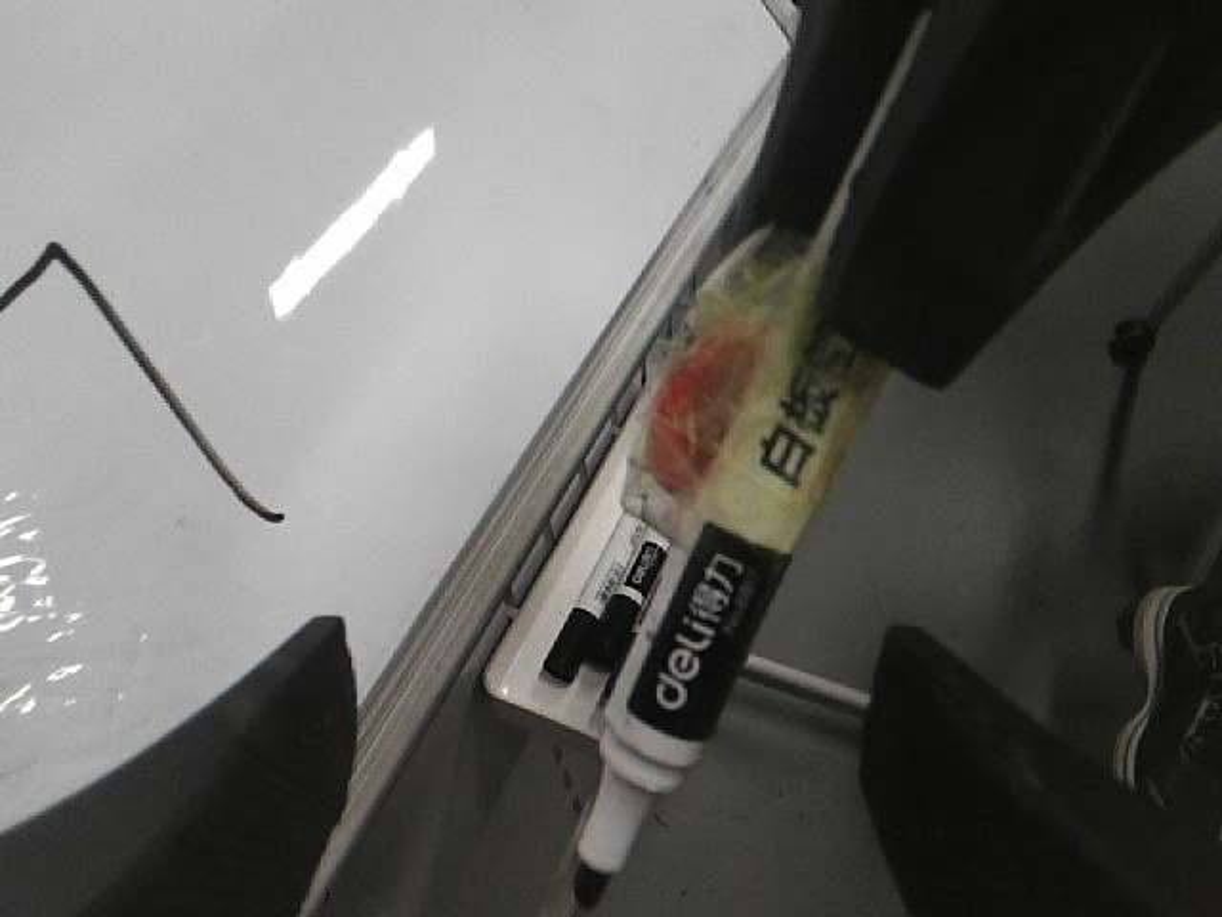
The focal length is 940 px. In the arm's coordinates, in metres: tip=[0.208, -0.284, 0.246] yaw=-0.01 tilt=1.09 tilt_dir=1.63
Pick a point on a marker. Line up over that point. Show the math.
Marker: at (707, 633)
Going straight down, the gripper lands at: (622, 766)
Gap right in the image ≈ 0.014 m
Gap up in the image ≈ 0.013 m
Image right, in the arm's axes = (cos(yaw), sin(yaw)) = (cos(-0.01), sin(-0.01)) = (1.000, -0.010)
Image up, in the arm's axes = (-sin(yaw), cos(yaw)) = (0.010, 1.000)
Move = gap right · image right + gap up · image up = 0.014 · (1.000, -0.010) + 0.013 · (0.010, 1.000) = (0.014, 0.013) m
New position = tip + move = (0.208, -0.284) + (0.014, 0.013) = (0.222, -0.271) m
Distance to move = √(0.014² + 0.013²) = 0.019 m
Already lined up (within 0.02 m)? 0.019 < 0.02, so yes
